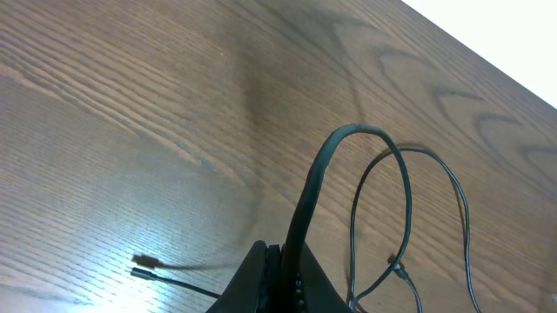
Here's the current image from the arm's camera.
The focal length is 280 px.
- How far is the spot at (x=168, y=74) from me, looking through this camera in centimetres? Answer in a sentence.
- The camera is separated from the spot at (x=168, y=74) by 33.5 cm.
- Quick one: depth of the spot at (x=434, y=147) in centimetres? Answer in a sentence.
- The distance between the lens and the spot at (x=434, y=147) is 42.8 cm.
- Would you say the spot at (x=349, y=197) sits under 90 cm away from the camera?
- yes
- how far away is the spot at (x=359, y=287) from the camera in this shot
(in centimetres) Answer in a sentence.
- Seen from the camera, the spot at (x=359, y=287) lies at a depth of 38.3 cm.
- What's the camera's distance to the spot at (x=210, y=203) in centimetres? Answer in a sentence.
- From the viewpoint of this photo, the spot at (x=210, y=203) is 33.9 cm away.
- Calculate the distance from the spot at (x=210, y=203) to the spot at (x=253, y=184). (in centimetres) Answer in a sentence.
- A straight line from the spot at (x=210, y=203) to the spot at (x=253, y=184) would be 5.7 cm long.
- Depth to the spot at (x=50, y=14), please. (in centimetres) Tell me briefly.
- The depth of the spot at (x=50, y=14) is 30.7 cm.
